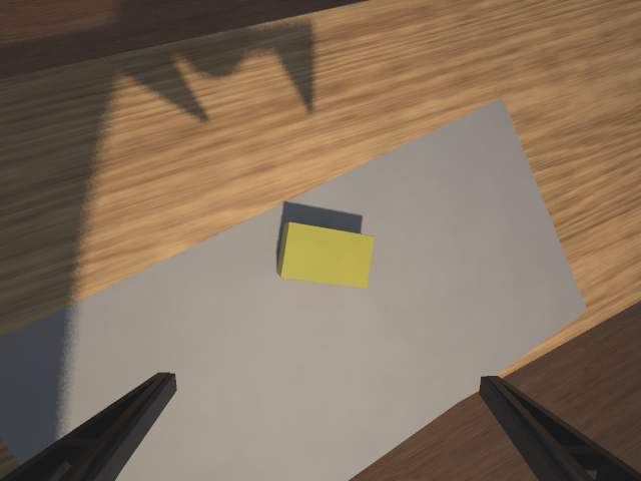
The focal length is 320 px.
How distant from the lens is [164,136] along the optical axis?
332mm

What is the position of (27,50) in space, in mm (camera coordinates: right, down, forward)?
(-1009, -653, 1096)

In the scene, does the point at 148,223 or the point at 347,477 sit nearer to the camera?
the point at 148,223

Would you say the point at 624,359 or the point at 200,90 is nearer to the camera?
the point at 200,90

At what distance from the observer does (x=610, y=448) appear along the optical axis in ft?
5.635

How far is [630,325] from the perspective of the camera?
1.744 metres

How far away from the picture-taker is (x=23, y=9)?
3.583ft

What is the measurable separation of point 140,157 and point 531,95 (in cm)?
50.0

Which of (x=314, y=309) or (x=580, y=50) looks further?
(x=580, y=50)

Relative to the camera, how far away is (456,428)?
1.497 m

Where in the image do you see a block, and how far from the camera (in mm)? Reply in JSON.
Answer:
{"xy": [325, 255], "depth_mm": 328}

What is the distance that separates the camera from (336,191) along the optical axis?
374 mm

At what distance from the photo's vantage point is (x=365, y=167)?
0.383 m

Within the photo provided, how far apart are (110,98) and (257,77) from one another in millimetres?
150

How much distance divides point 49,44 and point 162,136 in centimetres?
124.4

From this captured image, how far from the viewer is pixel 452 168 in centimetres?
41.0

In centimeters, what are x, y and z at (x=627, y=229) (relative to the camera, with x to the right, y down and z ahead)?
(46.3, -1.6, 48.0)

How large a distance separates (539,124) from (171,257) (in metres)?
0.504
